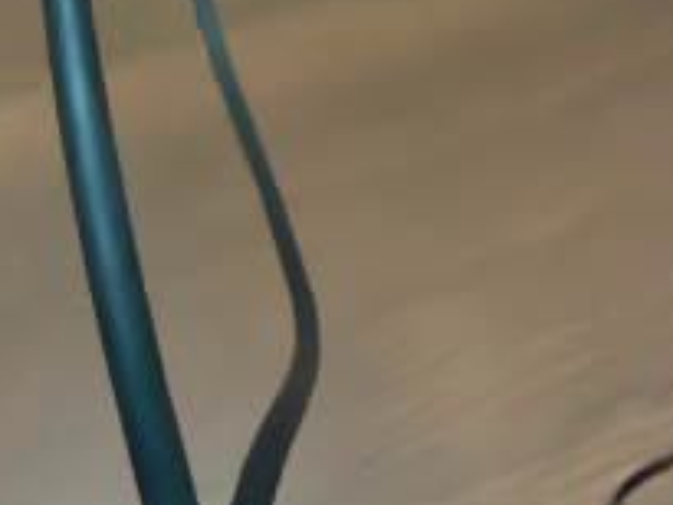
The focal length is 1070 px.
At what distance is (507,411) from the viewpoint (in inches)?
21.68

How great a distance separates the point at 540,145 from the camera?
26.29 inches

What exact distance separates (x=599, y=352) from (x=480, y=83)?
0.687 feet

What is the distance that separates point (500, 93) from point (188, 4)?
0.713ft

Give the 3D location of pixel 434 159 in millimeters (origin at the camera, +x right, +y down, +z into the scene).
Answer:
(58, -57, 659)

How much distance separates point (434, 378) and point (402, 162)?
0.154m

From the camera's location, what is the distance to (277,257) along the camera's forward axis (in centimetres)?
60.7

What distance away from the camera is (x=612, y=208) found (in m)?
0.639

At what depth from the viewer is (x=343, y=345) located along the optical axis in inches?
22.53

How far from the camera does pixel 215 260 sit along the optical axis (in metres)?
0.604

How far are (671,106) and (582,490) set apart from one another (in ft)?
0.925

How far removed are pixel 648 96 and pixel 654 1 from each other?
0.321ft

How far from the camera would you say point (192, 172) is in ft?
2.117

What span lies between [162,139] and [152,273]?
0.106 metres

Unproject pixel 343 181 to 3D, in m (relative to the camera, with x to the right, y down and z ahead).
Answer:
(0.002, -0.043, 0.645)

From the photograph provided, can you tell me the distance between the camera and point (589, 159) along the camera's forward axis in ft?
2.176

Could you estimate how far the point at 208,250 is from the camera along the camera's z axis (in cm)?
60.9

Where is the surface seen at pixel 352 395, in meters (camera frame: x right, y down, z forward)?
(0.007, 0.073, 0.554)
